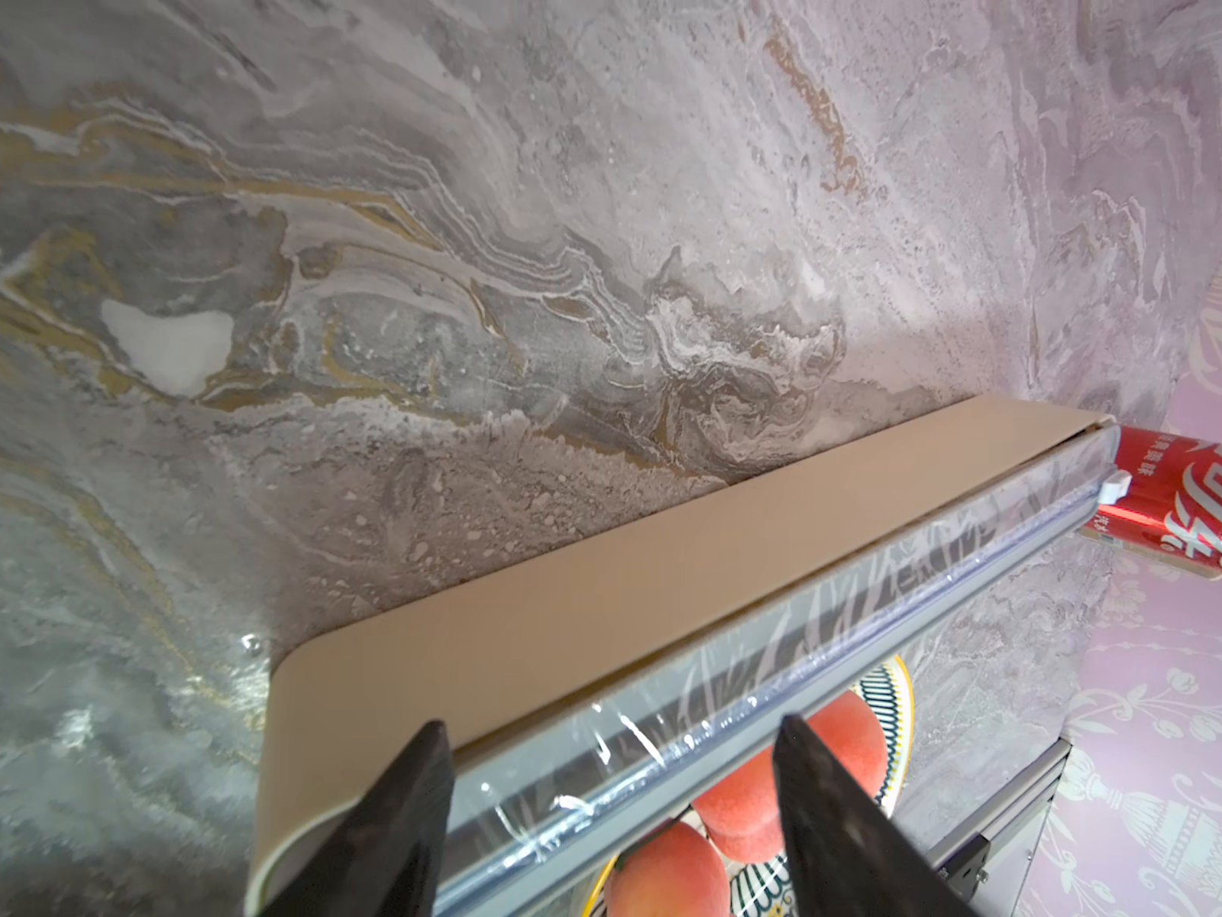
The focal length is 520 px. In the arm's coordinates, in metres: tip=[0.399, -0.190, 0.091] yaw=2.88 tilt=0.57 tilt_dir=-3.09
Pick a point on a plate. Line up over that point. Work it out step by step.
Plate: at (761, 883)
Going straight down, the gripper lands at: (484, 559)
Offset right in the image ≈ 0.132 m
Offset up in the image ≈ -0.220 m
Image right, in the arm's axes = (cos(yaw), sin(yaw)) = (cos(2.88), sin(2.88)) = (-0.966, 0.259)
Image up, in the arm's axes = (-sin(yaw), cos(yaw)) = (-0.259, -0.966)
Move = offset right · image right + offset up · image up = 0.132 · (-0.966, 0.259) + (-0.220) · (-0.259, -0.966) = (-0.071, 0.247) m
Goal = tip + move = (0.399, -0.190) + (-0.071, 0.247) = (0.328, 0.057) m
Length of the move = √((-0.071)² + 0.247²) = 0.257 m
Lined up before moving (within 0.02 m)? 0.257 ≥ 0.02, so no
